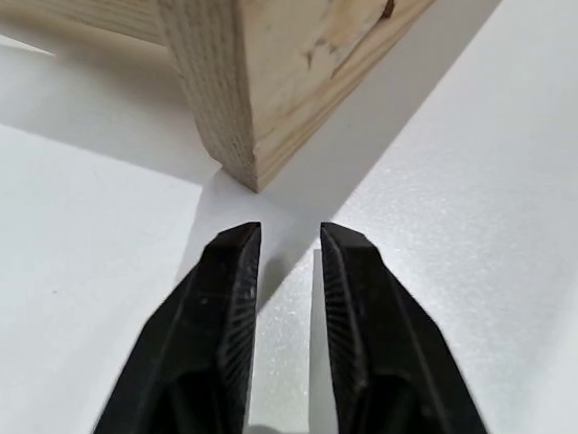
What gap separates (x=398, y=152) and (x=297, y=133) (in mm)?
42

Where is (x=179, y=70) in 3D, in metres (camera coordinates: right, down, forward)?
(-0.029, -0.039, 0.085)

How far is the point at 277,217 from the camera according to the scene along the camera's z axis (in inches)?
4.56

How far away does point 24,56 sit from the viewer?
17.2 cm

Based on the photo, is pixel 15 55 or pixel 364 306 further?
pixel 15 55

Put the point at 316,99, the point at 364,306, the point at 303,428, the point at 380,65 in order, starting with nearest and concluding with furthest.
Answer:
the point at 364,306
the point at 303,428
the point at 316,99
the point at 380,65

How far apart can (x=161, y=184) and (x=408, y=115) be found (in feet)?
0.35

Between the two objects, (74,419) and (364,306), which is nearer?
(364,306)

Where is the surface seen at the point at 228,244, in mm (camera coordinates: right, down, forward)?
(-15, 7, 79)

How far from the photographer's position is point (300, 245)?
0.362 ft

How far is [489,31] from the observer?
0.510ft

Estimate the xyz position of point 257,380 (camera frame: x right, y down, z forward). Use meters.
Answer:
(-0.009, 0.047, 0.090)

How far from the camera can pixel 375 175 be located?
0.401 ft

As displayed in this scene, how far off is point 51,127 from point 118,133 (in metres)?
0.03

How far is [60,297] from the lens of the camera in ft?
0.35

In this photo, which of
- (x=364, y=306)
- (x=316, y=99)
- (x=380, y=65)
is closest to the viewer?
(x=364, y=306)

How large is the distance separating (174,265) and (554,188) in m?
0.14

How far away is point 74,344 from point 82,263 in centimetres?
2.7

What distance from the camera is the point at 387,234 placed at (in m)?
0.11

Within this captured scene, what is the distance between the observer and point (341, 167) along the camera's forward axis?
0.409 ft

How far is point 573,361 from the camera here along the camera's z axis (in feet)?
0.29

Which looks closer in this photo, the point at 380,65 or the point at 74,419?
the point at 74,419

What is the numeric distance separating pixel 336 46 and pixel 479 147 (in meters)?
0.07
